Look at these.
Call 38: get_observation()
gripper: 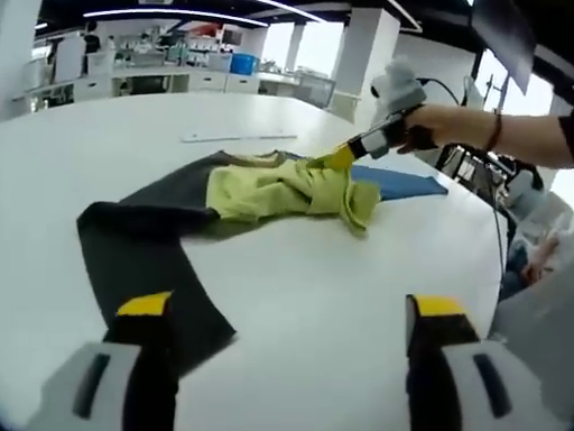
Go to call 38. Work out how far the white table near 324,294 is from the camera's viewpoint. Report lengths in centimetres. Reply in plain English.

It's roughly 21.6 cm from the lens.

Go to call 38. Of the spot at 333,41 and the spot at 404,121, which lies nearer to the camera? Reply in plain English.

The spot at 404,121 is closer to the camera.

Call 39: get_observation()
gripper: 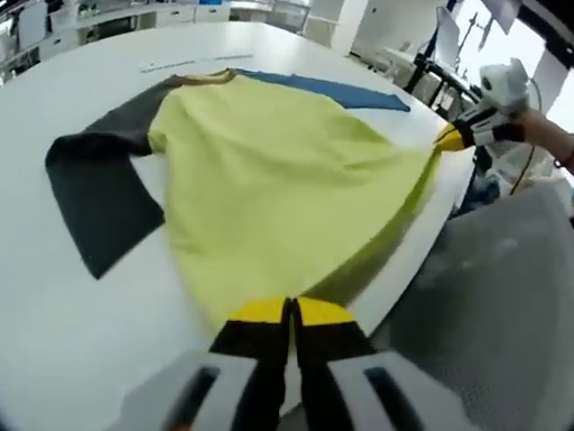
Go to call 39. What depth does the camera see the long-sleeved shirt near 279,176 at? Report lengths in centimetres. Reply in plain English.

About 25.0 cm.

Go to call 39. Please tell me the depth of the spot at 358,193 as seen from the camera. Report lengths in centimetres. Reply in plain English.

Estimated at 25.8 cm.

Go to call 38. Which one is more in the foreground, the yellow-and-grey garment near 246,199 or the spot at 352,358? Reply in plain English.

the spot at 352,358

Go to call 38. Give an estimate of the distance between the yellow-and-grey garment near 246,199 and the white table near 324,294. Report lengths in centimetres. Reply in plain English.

I'd say 14.0 cm.

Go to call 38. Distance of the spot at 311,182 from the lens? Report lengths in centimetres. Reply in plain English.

Roughly 31.5 cm from the viewpoint.

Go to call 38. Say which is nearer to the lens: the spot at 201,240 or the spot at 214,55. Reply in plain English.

The spot at 201,240.

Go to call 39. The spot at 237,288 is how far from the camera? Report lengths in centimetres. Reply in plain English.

Around 16.8 cm.

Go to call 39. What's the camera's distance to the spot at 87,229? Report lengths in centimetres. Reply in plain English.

It's about 16.0 cm away.

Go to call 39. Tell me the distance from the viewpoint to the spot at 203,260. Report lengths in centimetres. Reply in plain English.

That's 17.9 cm.

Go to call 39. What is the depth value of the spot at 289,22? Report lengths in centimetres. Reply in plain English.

Approximately 206.0 cm.

